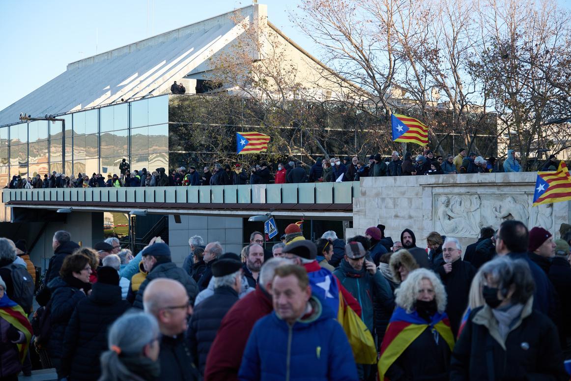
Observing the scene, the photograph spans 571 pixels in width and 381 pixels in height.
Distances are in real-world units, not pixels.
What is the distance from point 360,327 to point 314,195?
1787cm

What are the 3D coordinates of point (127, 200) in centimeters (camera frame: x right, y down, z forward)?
(-757, 49, 3358)

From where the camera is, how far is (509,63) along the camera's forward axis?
2717 cm

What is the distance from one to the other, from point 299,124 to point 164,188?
324 inches

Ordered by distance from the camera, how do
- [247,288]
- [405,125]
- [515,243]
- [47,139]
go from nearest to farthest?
[515,243]
[247,288]
[405,125]
[47,139]

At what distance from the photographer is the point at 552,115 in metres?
24.3

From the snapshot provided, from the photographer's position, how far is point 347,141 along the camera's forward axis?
3978cm

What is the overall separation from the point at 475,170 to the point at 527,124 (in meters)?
12.3

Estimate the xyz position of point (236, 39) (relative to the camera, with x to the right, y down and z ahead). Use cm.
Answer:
(-303, -937, 4354)

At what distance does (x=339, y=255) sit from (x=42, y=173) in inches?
1933

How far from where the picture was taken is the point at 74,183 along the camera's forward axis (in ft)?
130

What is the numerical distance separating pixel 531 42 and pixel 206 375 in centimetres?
2775

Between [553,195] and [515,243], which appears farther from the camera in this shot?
[553,195]

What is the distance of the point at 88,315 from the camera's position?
5.55 metres

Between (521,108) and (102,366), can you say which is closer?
(102,366)

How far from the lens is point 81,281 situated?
6400 millimetres

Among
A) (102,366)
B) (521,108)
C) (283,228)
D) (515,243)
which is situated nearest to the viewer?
(102,366)

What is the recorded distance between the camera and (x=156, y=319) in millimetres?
3632

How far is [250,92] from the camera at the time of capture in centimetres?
3733

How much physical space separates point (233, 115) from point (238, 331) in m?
34.1

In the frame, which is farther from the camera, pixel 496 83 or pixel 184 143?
pixel 184 143

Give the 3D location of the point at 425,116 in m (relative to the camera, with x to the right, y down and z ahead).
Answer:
(6.04, -3.21, 30.37)

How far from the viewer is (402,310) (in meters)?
5.02
